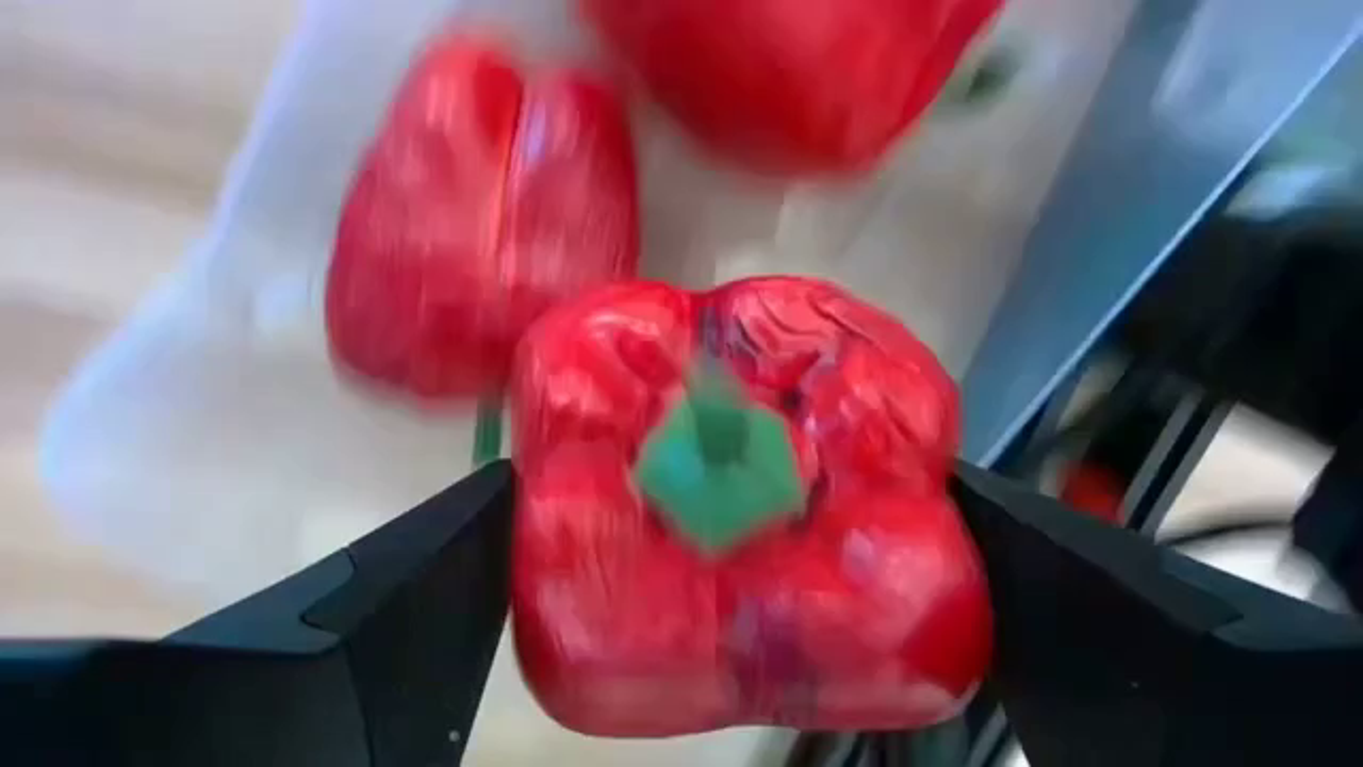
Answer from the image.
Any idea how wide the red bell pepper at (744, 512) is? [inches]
Approximately 2.2 inches.
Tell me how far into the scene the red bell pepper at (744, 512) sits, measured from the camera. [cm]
Approximately 8.6 centimeters.
